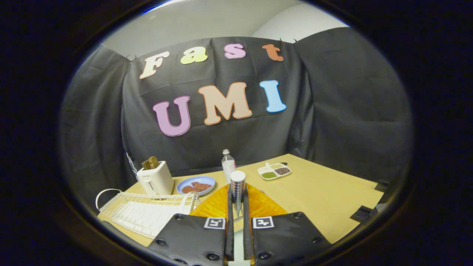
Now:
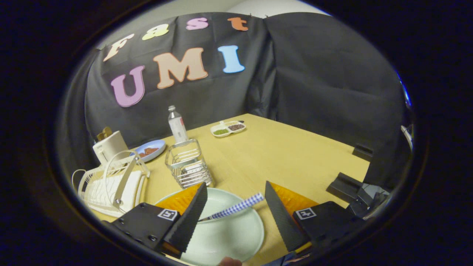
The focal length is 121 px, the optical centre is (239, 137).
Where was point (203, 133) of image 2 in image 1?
[251, 174]
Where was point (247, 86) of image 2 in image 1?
[289, 127]
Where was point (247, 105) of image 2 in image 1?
[288, 145]
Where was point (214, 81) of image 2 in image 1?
[258, 120]
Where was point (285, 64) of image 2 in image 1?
[322, 98]
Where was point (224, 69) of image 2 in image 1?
[268, 108]
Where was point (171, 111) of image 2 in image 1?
[225, 155]
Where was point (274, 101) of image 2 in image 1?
[312, 140]
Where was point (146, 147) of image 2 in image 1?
[193, 180]
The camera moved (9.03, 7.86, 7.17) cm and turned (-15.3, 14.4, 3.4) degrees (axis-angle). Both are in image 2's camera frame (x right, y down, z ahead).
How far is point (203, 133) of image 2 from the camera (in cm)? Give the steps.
In image 1: (251, 174)
Lens distortion: too large to triangulate
Estimated depth ≈ 61.2 cm
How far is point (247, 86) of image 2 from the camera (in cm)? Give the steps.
In image 1: (289, 127)
Lens distortion: too large to triangulate
Estimated depth ≈ 84.4 cm
